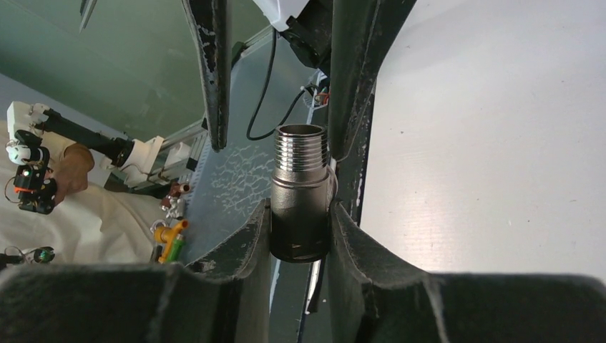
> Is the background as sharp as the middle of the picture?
No, the background on the left looks softer and less detailed than the middle of the picture.
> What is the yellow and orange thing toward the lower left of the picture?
It looks like a small, brightly coloured plastic object, but it is too far away to say exactly what it is.
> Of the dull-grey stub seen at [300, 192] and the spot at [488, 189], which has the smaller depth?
dull-grey stub seen at [300, 192]
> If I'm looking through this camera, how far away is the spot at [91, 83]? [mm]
1560
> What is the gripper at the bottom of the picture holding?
It is holding a grey metal cylinder with a threaded top between its two dark fingers.
